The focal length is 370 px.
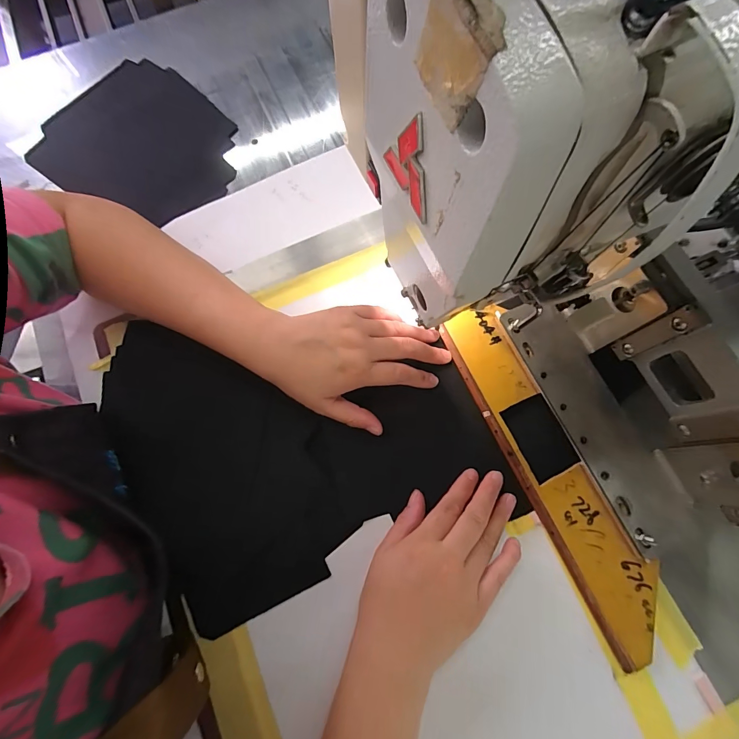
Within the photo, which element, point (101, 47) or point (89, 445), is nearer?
point (89, 445)

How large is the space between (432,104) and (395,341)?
0.198m

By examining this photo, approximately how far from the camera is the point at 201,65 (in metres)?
0.448

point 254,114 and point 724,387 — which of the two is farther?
point 254,114

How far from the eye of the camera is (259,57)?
446 mm

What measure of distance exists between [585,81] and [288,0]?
0.573 metres

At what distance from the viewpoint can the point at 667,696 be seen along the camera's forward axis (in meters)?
0.265

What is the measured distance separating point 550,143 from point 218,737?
399 mm

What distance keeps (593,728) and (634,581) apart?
0.106m

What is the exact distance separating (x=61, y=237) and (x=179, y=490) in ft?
0.741

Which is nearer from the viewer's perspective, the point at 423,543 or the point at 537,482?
the point at 423,543

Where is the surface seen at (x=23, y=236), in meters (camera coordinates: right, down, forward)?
(-0.254, -0.097, 0.270)

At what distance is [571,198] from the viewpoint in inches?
5.05

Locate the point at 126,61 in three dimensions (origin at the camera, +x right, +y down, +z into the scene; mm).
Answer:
(-290, -368, 440)

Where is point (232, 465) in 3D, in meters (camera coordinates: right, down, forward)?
(-0.117, 0.082, 0.316)

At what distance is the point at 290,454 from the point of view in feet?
1.055

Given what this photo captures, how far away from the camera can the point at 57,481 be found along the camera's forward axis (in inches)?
9.35

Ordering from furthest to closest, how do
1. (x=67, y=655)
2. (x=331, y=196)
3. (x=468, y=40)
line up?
(x=331, y=196) > (x=67, y=655) > (x=468, y=40)

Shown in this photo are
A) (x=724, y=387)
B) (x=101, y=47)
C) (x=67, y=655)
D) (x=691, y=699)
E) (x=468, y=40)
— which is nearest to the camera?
(x=468, y=40)

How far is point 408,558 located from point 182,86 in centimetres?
55.3

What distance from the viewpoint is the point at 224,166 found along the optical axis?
396 millimetres

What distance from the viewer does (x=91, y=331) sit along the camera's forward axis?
353 mm

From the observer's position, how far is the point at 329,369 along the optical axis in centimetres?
29.6
